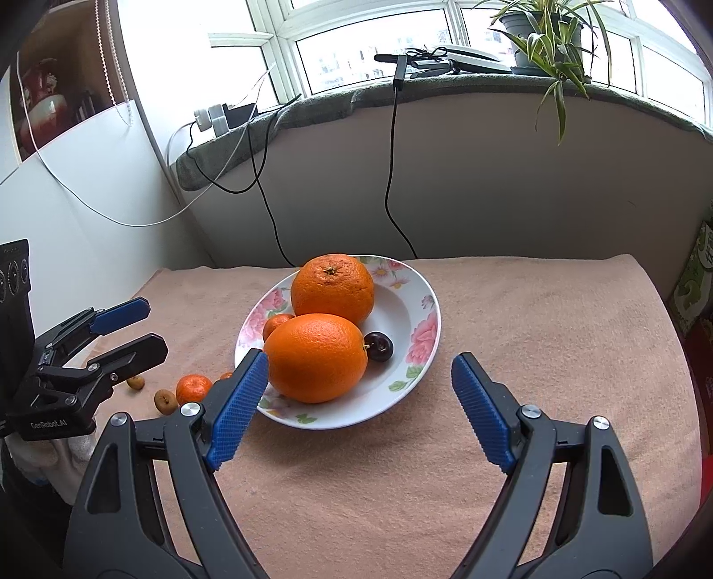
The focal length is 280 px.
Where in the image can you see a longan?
(164, 401)

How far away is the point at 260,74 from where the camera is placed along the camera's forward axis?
81.1 cm

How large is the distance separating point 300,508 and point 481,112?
1.470 ft

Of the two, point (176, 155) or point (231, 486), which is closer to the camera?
point (231, 486)

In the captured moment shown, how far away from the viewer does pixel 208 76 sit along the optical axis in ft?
1.71

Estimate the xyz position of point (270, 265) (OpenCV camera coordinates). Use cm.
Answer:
(-18.7, -3.4, 56.6)

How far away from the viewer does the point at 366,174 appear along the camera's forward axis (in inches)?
15.09

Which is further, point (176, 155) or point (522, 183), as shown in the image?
point (176, 155)

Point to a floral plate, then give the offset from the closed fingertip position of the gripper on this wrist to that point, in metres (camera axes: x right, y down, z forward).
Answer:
[419, 352], offset (0.042, 0.013, 0.055)

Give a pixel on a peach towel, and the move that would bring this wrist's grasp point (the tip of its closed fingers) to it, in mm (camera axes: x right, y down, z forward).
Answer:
(513, 334), offset (127, 7, 69)

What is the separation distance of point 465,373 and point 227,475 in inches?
7.71

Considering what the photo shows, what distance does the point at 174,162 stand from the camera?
460mm

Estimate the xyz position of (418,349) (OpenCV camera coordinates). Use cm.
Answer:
(4.3, 4.8, 18.8)

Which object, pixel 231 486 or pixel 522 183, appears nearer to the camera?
pixel 231 486

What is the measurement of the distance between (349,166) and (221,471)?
0.40 m

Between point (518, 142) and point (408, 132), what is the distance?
15.4cm

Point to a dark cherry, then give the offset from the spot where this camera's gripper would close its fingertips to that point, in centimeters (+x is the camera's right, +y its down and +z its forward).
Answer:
(380, 348), offset (1.6, 1.4, 7.4)

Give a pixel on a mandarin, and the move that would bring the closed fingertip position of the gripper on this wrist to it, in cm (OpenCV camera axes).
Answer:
(193, 388), offset (-14.8, 5.9, 7.1)

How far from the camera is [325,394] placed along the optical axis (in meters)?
0.17

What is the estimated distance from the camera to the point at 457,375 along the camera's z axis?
0.10 m

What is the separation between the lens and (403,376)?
0.578ft

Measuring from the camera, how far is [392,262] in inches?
10.15
